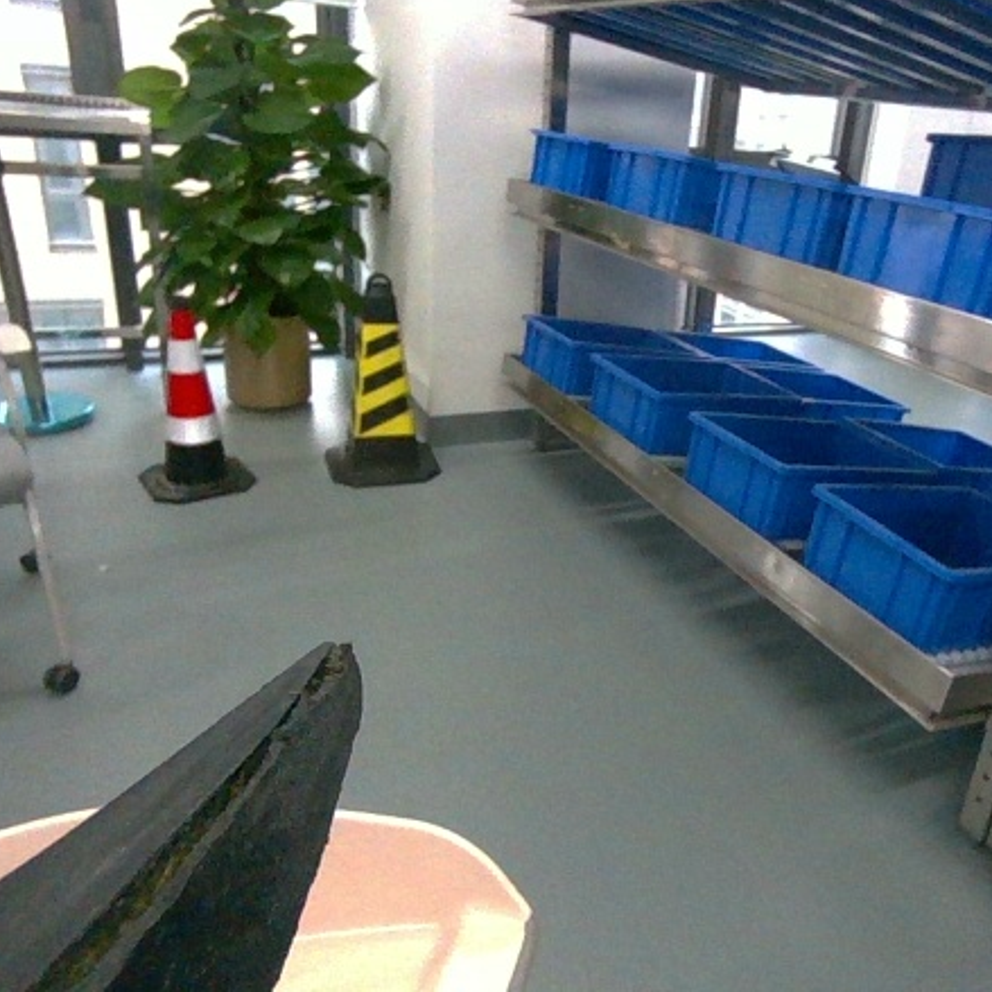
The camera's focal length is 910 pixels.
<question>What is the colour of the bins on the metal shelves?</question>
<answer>Blue</answer>
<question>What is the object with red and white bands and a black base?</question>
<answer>A traffic cone</answer>
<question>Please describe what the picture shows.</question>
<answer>The picture shows an indoor room with a grey floor, metal shelving holding plastic bins, a potted plant, two safety cones, and a dark gripper finger above a pale pink container in the foreground.</answer>
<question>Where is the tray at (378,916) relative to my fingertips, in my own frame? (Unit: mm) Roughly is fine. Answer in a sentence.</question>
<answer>The move is 82 millimetres left, 170 millimetres down and 82 millimetres forward.</answer>
